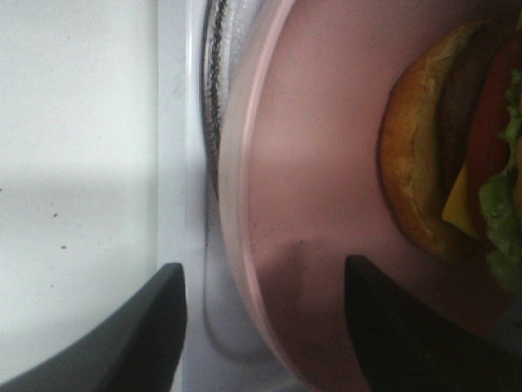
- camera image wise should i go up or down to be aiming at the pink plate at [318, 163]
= up
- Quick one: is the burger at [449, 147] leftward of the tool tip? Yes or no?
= No.
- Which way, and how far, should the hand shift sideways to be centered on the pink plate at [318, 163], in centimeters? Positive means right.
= +2.4
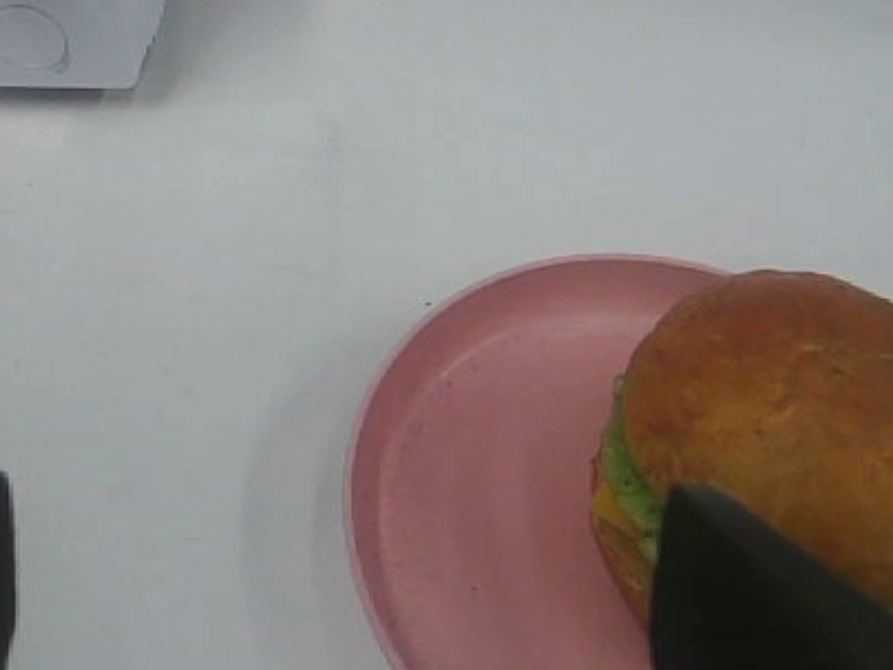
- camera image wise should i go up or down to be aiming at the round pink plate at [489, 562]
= down
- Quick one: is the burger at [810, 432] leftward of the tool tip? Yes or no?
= No.
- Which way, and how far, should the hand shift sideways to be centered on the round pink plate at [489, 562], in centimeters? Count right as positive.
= +5.2
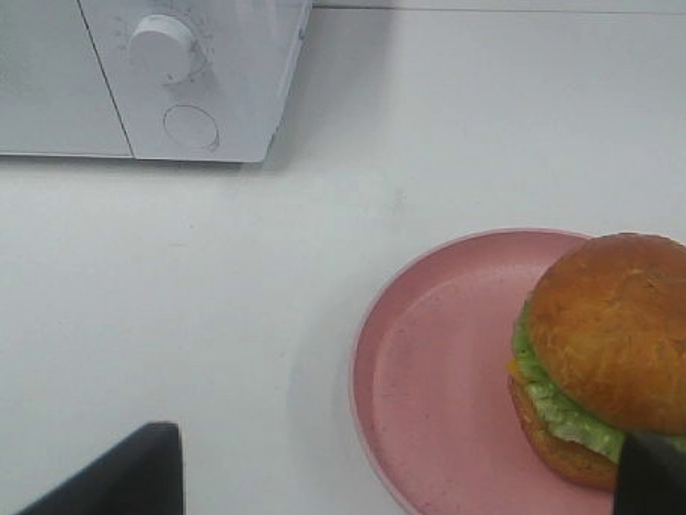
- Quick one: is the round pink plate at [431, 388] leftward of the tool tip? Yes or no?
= No.
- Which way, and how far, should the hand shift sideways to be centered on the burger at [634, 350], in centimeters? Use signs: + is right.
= +9.8
